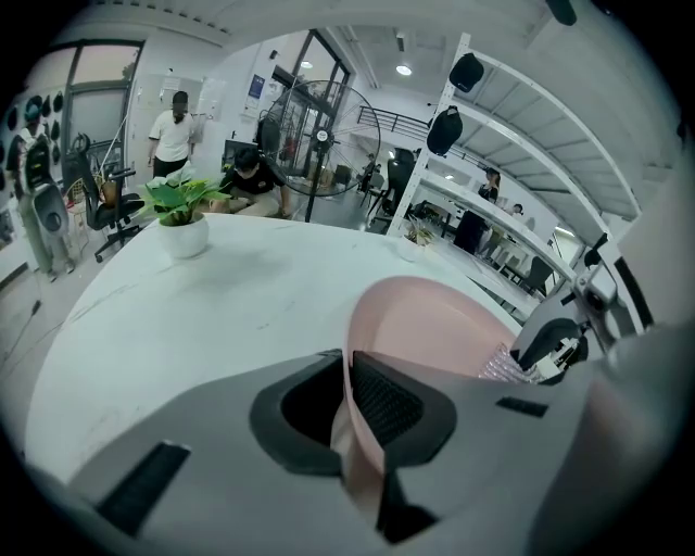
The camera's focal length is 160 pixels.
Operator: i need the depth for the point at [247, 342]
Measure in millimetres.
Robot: 109 mm
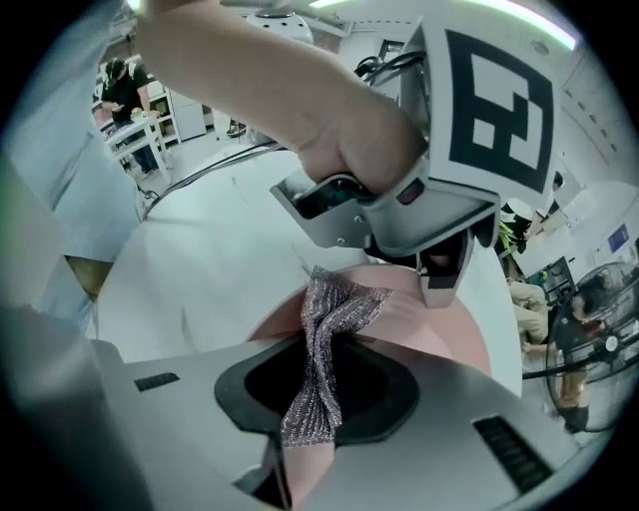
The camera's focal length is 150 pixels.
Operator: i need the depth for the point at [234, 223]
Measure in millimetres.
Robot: 154 mm
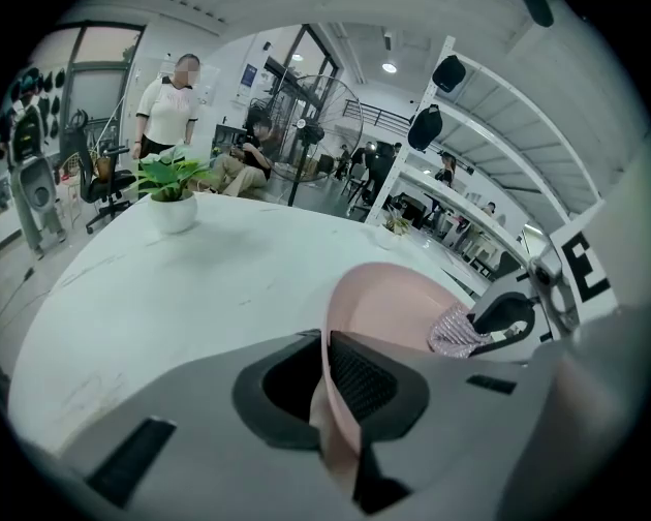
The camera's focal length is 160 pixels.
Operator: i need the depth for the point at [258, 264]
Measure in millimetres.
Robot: 167 mm
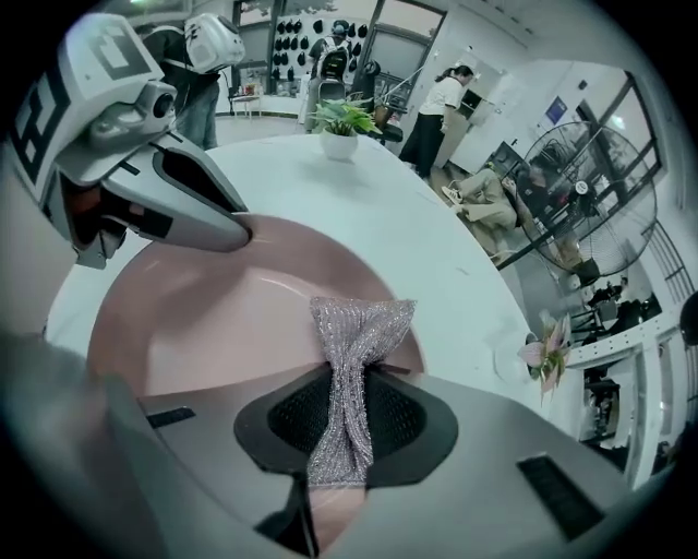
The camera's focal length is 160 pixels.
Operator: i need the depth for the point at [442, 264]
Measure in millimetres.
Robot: 186 mm
